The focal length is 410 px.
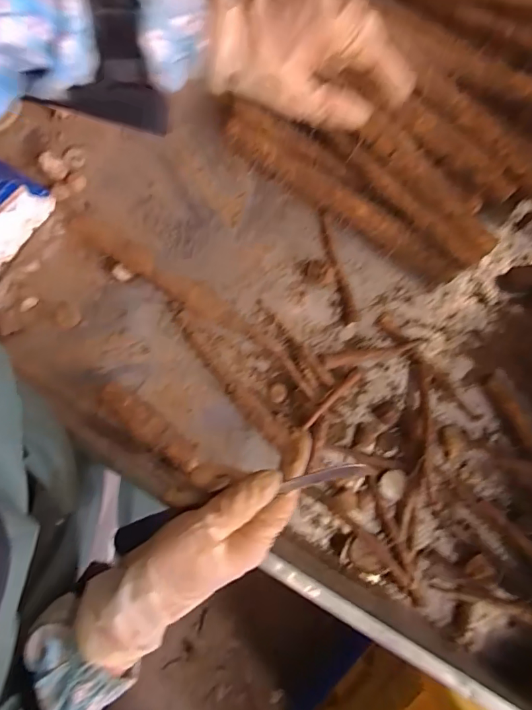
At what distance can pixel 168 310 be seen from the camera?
1.477ft

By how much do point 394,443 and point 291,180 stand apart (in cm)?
31.5

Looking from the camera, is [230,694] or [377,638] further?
[230,694]

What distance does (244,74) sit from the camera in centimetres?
29.8

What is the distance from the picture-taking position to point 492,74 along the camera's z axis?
429 mm

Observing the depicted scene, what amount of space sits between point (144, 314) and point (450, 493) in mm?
380

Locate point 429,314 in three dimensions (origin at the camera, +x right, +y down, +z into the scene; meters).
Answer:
(0.185, -0.047, 0.468)

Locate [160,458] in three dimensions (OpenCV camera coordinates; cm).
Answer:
(-10.3, 10.1, 41.0)

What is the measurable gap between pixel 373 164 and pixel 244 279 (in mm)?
182

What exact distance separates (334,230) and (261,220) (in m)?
0.084

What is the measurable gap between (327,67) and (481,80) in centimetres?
23.2

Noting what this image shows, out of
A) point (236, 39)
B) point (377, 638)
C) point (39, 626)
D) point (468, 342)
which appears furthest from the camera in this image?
point (468, 342)

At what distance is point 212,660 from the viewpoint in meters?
1.213

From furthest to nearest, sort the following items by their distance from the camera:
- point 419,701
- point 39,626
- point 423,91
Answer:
point 419,701 > point 423,91 > point 39,626

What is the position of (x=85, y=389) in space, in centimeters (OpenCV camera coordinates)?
(-19.2, 3.6, 44.3)

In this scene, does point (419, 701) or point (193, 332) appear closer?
point (193, 332)

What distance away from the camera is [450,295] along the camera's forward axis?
47.6 cm

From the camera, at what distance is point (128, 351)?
17.66 inches

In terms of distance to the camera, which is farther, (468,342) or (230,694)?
(230,694)

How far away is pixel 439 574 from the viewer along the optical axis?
41.8 centimetres

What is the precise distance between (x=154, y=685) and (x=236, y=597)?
30.3cm

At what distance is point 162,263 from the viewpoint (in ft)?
1.474

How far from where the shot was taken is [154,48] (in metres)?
0.275
